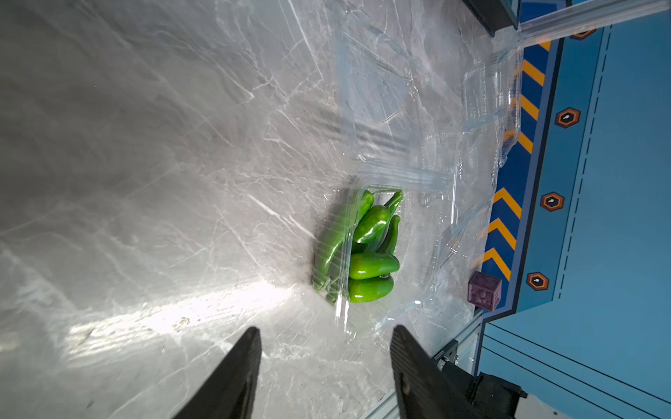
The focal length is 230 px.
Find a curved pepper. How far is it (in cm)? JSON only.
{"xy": [374, 221], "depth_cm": 22.8}
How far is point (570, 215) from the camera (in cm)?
57.7
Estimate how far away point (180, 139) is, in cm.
14.0
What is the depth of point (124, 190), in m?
0.127
